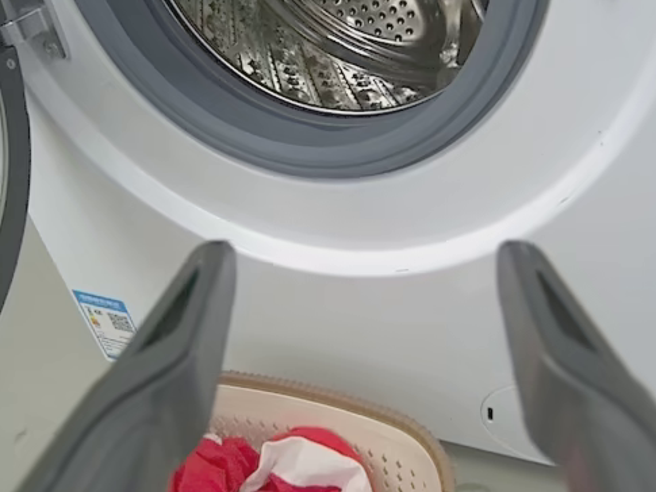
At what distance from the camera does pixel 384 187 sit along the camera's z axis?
1.598 ft

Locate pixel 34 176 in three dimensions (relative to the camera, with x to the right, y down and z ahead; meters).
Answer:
(-0.265, -0.064, 0.611)

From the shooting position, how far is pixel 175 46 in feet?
1.753

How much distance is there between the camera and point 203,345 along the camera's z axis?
91 millimetres

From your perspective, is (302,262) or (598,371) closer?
(598,371)

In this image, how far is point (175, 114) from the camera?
1.719 ft

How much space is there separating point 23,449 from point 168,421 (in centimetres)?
74.3

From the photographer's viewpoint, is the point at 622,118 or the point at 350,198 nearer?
the point at 622,118

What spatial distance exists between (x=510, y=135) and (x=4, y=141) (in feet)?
1.179

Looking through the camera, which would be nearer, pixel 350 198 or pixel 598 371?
pixel 598 371

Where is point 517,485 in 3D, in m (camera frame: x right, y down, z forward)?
(0.176, 0.223, 0.623)

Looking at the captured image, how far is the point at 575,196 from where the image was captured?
413mm

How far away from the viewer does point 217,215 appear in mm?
569

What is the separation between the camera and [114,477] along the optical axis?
2.82 inches

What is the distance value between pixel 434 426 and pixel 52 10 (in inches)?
18.83

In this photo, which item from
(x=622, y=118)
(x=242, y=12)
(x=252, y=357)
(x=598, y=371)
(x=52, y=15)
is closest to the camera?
(x=598, y=371)

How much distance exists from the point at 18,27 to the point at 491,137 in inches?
13.78

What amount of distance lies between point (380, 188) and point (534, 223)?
115 mm

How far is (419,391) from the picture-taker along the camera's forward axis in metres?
0.596

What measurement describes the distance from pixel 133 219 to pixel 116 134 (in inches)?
3.05

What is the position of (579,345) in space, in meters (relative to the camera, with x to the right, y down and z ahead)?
(0.034, 0.013, 0.089)

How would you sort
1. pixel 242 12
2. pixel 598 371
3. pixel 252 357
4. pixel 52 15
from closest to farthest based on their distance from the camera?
pixel 598 371
pixel 52 15
pixel 252 357
pixel 242 12

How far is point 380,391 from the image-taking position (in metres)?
0.616
